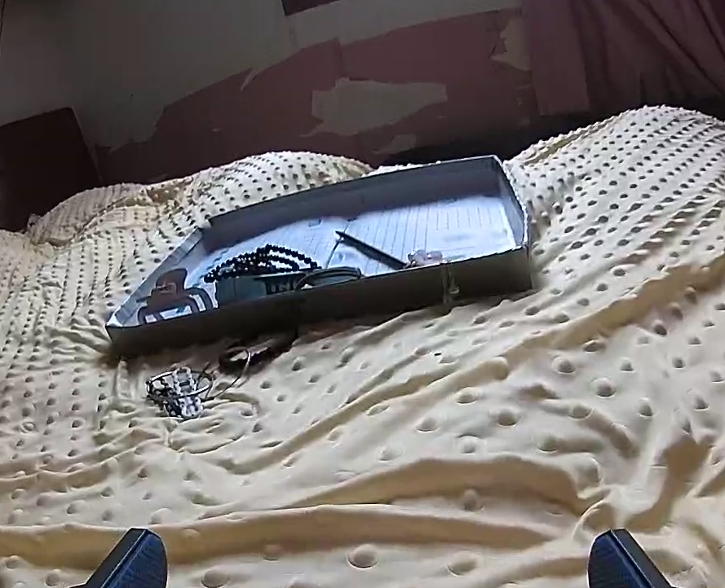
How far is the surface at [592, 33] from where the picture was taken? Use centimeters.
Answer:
Roughly 102.3 centimeters.
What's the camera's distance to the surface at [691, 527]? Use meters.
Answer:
Roughly 0.123 meters.
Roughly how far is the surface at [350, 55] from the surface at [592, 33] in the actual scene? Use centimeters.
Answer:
Roughly 63.8 centimeters.
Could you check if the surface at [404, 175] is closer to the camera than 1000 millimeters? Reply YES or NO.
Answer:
YES.
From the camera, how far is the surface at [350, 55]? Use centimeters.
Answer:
Roughly 128.9 centimeters.
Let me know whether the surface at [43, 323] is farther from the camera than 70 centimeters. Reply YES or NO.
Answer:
NO.
